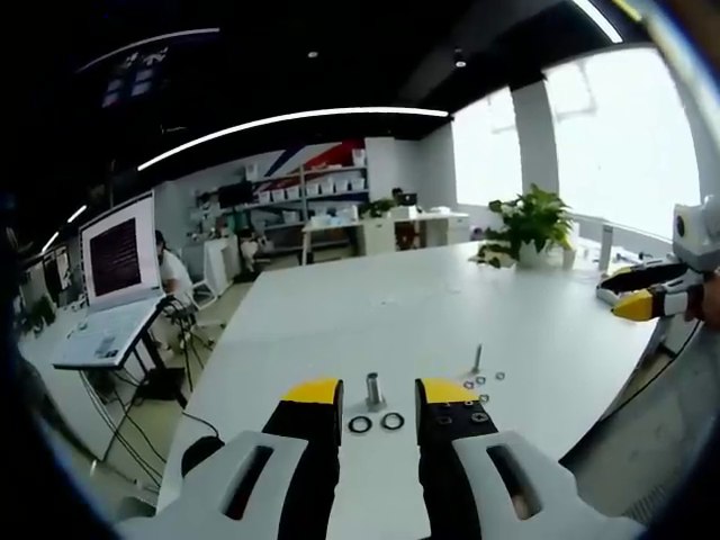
**Question:** Which is closer: the point at column 520, row 120, the potted plant located at column 527, row 228?
A. the point at column 520, row 120
B. the potted plant located at column 527, row 228
**Answer:** B. the potted plant located at column 527, row 228

**Question:** How far is the thin threaded stud located at column 477, row 358 beyond the short thick bolt located at column 375, row 393 as seen from the camera?
A. 0.049 m
B. 0.088 m
C. 0.027 m
**Answer:** A. 0.049 m

**Question:** How far off is the white table located at column 372, row 304 from whoever took this picture?
A. 0.984 m
B. 0.689 m
**Answer:** B. 0.689 m

**Question:** If I'm looking through this camera, how far away is the point at column 385, row 285?
A. 1.769 m
B. 0.827 m
**Answer:** B. 0.827 m

**Question:** At what distance from the camera does the point at column 502, row 181 appear?
A. 1.683 m
B. 2.893 m
**Answer:** B. 2.893 m

**Question:** Tell me the distance from the viewpoint to the point at column 543, row 289.
A. 0.656 m
B. 0.357 m
**Answer:** A. 0.656 m

